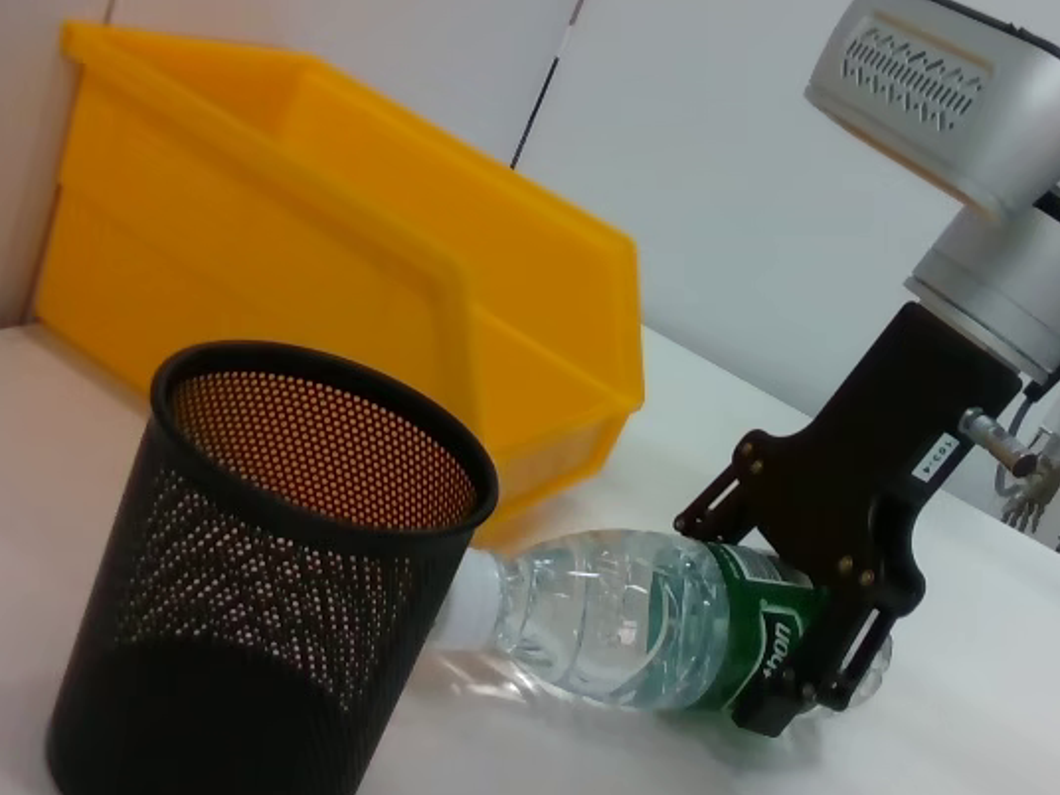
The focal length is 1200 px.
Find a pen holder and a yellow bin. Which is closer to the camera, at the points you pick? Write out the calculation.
Pen holder: at (301, 548), depth ≈ 25.8 cm
Yellow bin: at (250, 194), depth ≈ 42.2 cm
Depths: 25.8 < 42.2
Closer: pen holder
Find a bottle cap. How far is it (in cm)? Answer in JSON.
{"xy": [473, 600], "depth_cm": 37.0}
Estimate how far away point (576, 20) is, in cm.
81.1
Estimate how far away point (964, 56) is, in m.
0.325
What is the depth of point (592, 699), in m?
0.420
